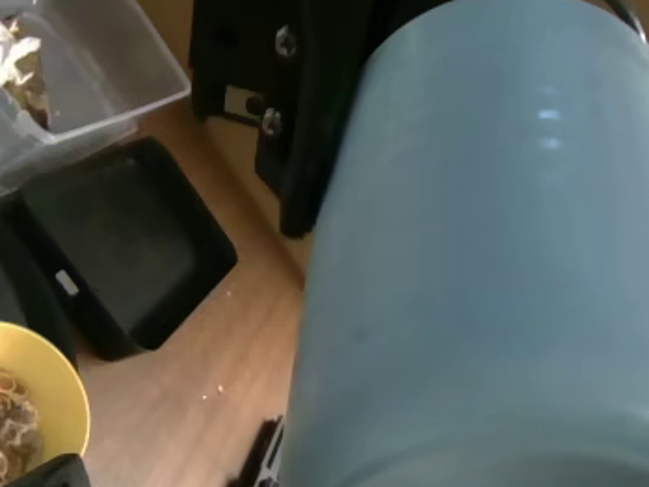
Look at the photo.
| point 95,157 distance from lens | 69 cm |
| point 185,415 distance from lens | 61 cm |
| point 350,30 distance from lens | 12 cm |
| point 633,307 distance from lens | 6 cm |
